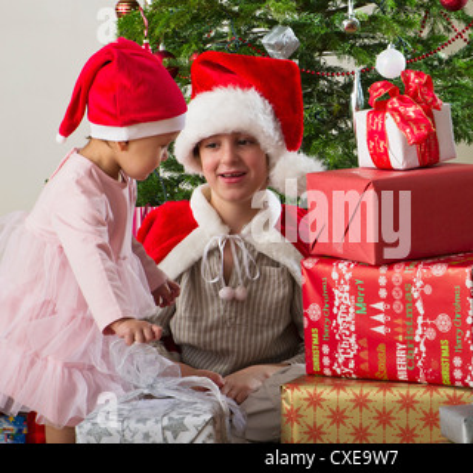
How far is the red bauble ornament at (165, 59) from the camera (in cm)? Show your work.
Endpoints: (159, 47), (178, 73)
Real span ≈ 6.7 cm
Span in pixels = √((178 − 159)² + (73 − 47)²) = 32 px
Focal length ≈ 1520 px
Depth = focal length × real span / span in pixels = 1520 × 6.7 / 32 = 318.2 cm
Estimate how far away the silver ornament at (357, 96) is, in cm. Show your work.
Endpoints: (356, 68), (356, 133)
Real span ≈ 12.7 cm
Span in pixels = 133 − 68 = 65 px
Depth = focal length × real span / span in pixels = 1520 × 12.7 / 65 = 297.0 cm
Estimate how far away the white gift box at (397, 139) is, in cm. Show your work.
Endpoints: (355, 142), (454, 134)
Real span ≈ 17.1 cm
Span in pixels = √((454 − 355)² + (142 − 134)²) = 99 px
Depth = focal length × real span / span in pixels = 1520 × 17.1 / 99 = 262.5 cm
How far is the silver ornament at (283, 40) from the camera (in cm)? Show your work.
Endpoints: (268, 54), (293, 31)
Real span ≈ 6.7 cm
Span in pixels = √((293 − 268)² + (54 − 31)²) = 34 px
Depth = focal length × real span / span in pixels = 1520 × 6.7 / 34 = 299.5 cm
